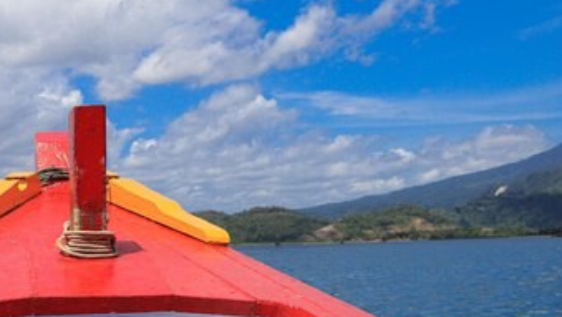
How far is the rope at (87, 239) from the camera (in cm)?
426.6
